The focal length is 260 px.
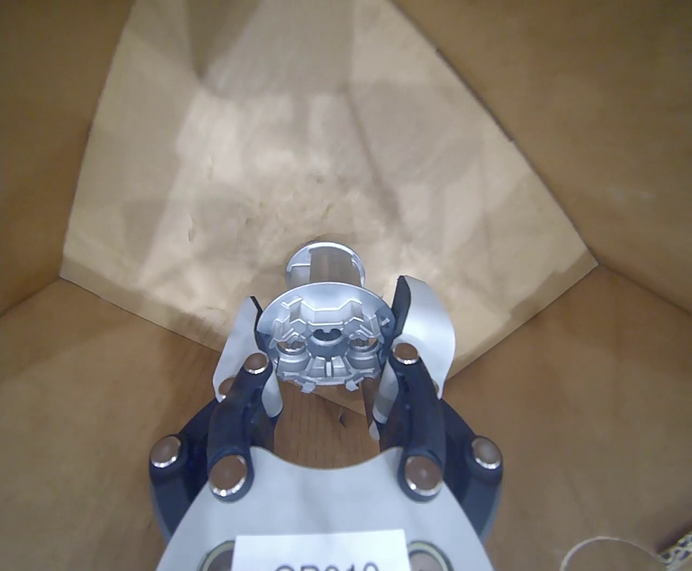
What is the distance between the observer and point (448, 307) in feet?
0.61

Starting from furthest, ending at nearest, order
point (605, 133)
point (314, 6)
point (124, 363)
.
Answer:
point (124, 363), point (314, 6), point (605, 133)

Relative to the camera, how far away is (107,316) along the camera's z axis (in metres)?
0.17

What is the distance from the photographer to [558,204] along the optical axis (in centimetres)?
14.9

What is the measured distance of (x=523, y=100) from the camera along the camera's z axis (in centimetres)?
9.8

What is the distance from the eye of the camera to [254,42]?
108 millimetres

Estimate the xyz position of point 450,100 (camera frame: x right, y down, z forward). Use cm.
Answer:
(5.6, -9.1, 12.2)

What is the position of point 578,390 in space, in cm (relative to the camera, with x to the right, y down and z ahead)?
(14.8, 6.2, 15.1)

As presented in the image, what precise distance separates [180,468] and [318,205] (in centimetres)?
12.6

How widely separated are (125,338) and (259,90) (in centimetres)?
16.4

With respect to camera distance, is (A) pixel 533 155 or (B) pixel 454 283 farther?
(B) pixel 454 283

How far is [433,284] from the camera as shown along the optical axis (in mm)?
177

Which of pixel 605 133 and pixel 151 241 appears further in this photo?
pixel 151 241

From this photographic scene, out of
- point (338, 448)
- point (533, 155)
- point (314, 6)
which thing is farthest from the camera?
point (338, 448)

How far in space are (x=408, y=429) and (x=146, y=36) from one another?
185mm

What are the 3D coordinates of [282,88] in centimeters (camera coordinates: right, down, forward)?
(-2.5, -9.3, 11.8)

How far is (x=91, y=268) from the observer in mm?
161

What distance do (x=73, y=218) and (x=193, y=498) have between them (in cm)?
17.0

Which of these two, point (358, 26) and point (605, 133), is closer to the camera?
point (605, 133)

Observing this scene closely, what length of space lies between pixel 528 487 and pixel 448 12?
9.42 inches

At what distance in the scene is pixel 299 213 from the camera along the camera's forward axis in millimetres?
149

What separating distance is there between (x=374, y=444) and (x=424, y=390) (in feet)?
0.61

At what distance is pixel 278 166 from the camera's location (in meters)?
0.14
